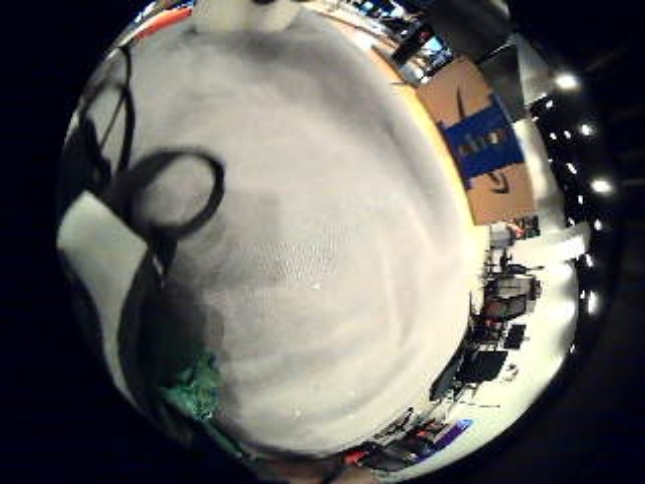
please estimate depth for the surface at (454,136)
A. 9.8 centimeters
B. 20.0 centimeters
B.
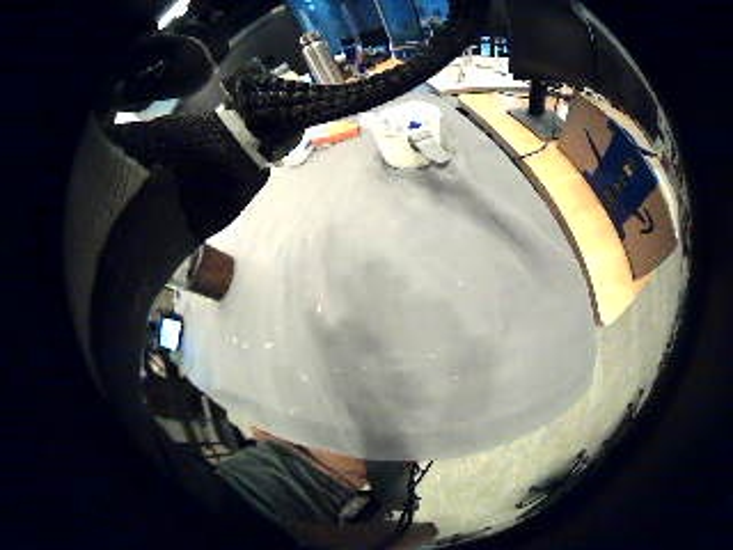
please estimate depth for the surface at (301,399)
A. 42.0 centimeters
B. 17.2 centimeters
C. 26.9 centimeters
B.
